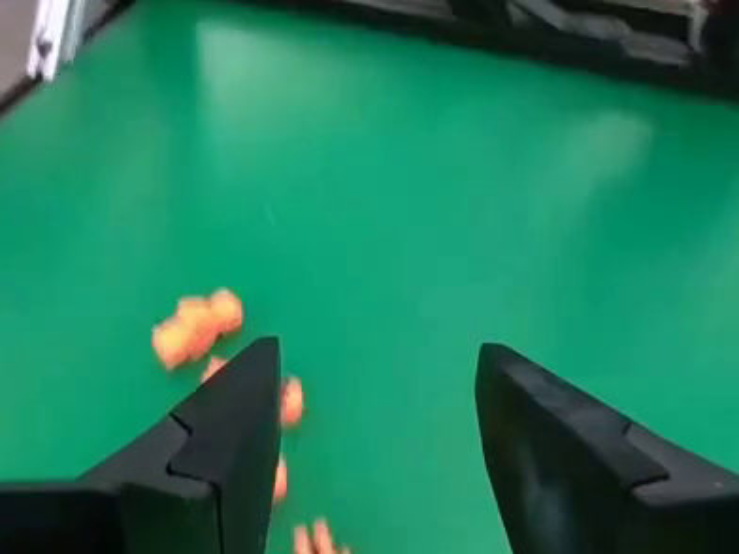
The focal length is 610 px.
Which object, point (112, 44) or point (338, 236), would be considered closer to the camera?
point (338, 236)

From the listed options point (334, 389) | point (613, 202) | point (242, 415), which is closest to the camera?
point (242, 415)

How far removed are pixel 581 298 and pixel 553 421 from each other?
0.189 meters

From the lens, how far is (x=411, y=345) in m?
0.237

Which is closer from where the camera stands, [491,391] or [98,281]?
[491,391]

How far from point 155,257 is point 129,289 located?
0.019 metres

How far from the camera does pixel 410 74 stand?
0.340 meters

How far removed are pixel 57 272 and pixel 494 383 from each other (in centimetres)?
21.9

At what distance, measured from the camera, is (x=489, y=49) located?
0.353m

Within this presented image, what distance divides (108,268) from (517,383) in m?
0.212

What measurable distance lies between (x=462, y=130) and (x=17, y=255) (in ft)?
0.718

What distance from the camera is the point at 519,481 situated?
3.43 inches

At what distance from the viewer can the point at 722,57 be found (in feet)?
1.064

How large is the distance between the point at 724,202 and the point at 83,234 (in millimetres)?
290

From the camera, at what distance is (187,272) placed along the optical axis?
0.253 metres

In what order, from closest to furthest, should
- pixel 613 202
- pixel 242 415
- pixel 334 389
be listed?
pixel 242 415, pixel 334 389, pixel 613 202

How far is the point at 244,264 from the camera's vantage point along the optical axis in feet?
0.841

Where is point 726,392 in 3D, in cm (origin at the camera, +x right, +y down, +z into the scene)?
(12.9, 4.2, 23.3)

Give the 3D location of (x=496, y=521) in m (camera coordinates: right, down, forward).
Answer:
(0.040, 0.078, 0.201)

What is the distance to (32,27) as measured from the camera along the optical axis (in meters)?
0.359

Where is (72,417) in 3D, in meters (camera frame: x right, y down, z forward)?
(-0.107, 0.050, 0.212)

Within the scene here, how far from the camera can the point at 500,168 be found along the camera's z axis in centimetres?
29.7
